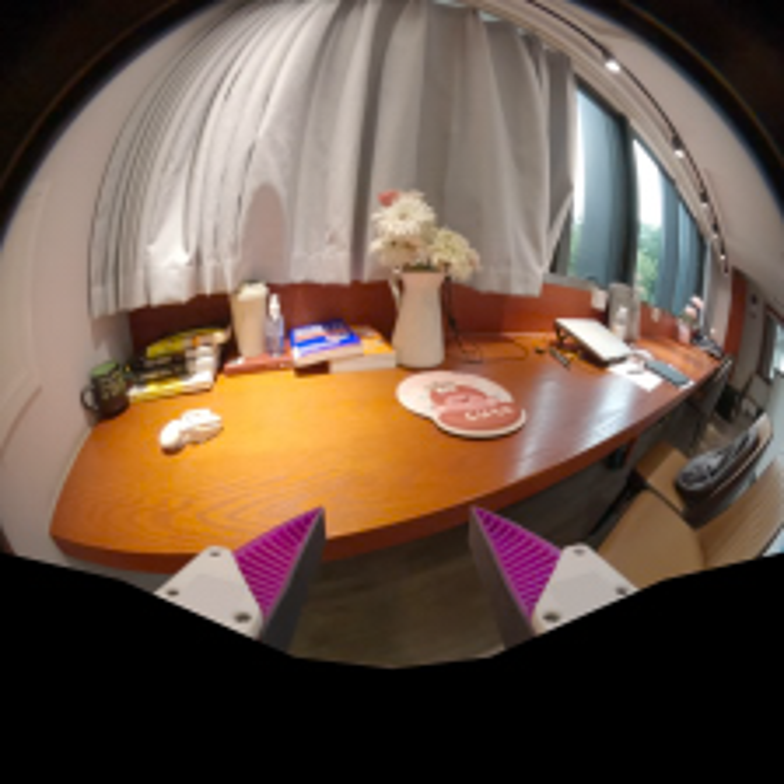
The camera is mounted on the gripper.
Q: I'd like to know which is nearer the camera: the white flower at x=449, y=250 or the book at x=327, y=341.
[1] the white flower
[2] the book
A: 1
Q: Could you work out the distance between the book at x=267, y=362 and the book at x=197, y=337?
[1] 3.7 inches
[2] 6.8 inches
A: 2
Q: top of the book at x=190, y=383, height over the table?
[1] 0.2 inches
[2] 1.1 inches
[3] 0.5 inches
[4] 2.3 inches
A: 2
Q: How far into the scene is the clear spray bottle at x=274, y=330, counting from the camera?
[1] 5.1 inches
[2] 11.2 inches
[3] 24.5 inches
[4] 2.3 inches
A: 3
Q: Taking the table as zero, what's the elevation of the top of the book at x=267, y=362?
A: 1.1 inches
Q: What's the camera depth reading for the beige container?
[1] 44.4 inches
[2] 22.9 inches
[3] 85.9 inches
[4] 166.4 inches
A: 2
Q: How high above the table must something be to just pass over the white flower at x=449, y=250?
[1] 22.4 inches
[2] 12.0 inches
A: 2
